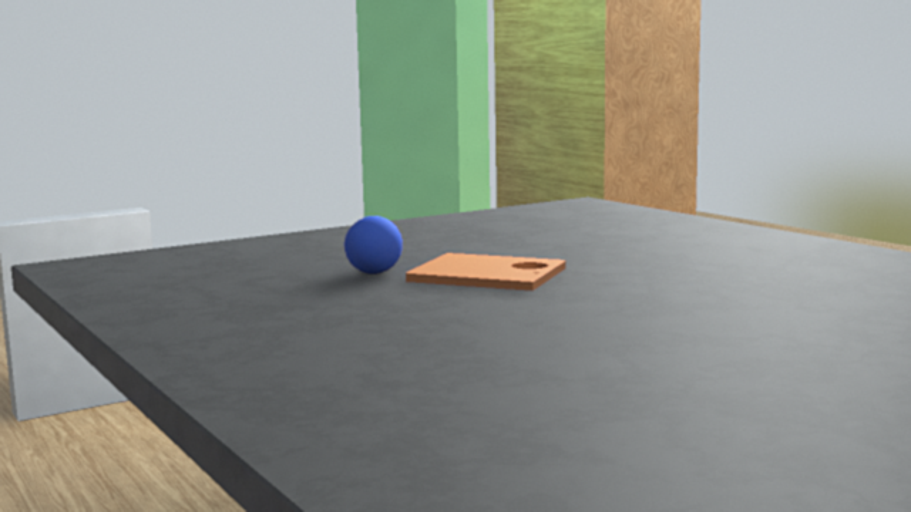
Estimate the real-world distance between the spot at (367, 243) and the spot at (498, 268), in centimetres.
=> 13 cm
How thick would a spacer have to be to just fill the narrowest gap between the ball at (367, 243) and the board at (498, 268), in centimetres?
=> 2 cm
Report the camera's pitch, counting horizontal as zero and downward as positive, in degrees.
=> 11 degrees
